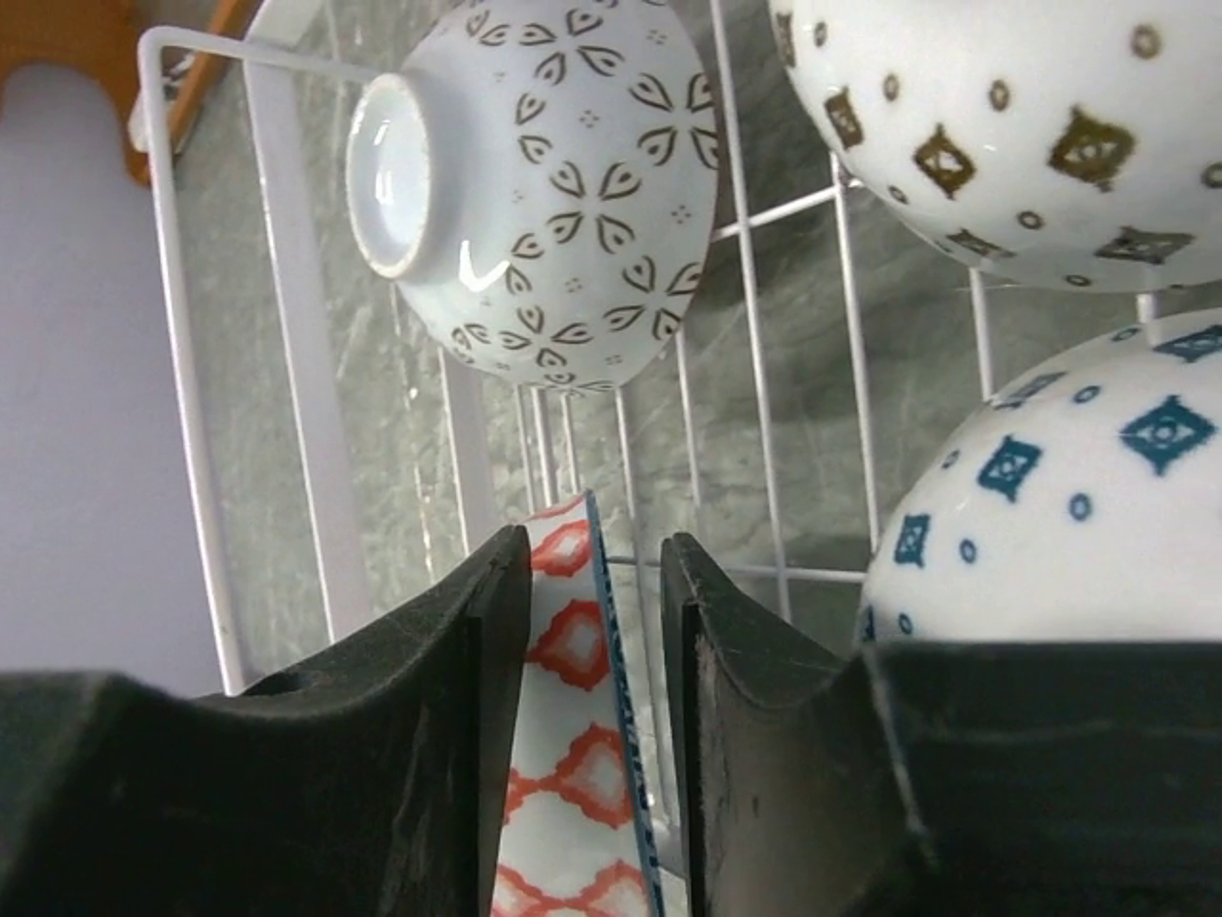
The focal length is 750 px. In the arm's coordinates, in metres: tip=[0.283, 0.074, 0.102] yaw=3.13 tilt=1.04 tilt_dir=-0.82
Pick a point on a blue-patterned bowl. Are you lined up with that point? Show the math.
Blue-patterned bowl: at (1062, 520)
Going straight down, the gripper lands at: (876, 470)
Gap right in the image ≈ 0.079 m
Gap up in the image ≈ 0.020 m, ignoring height (the point only appears below the landing spot because of the viewpoint)
Image right, in the arm's axes = (cos(yaw), sin(yaw)) = (cos(3.13), sin(3.13)) = (-1.000, 0.012)
Image up, in the arm's axes = (-sin(yaw), cos(yaw)) = (-0.012, -1.000)
Move = gap right * image right + gap up * image up = 0.079 * (-1.000, 0.012) + 0.020 * (-0.012, -1.000) = (-0.079, -0.019) m
Goal = tip + move = (0.283, 0.074) + (-0.079, -0.019) = (0.204, 0.055) m
Distance to move = sqrt((-0.079)^2 + (-0.019)^2) = 0.081 m
Lined up (within 0.02 m)? 0.081 >= 0.02, so no
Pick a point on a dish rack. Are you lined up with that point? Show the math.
Dish rack: at (270, 67)
Going straight down, the gripper lands at: (876, 470)
Gap right in the image ≈ -0.153 m
Gap up in the image ≈ 0.116 m
Image right, in the arm's axes = (cos(yaw), sin(yaw)) = (cos(3.13), sin(3.13)) = (-1.000, 0.012)
Image up, in the arm's axes = (-sin(yaw), cos(yaw)) = (-0.012, -1.000)
Move = gap right * image right + gap up * image up = -0.153 * (-1.000, 0.012) + 0.116 * (-0.012, -1.000) = (0.152, -0.118) m
Goal = tip + move = (0.283, 0.074) + (0.152, -0.118) = (0.435, -0.044) m
Distance to move = sqrt(0.152^2 + (-0.118)^2) = 0.192 m
Lined up (within 0.02 m)? 0.192 >= 0.02, so no
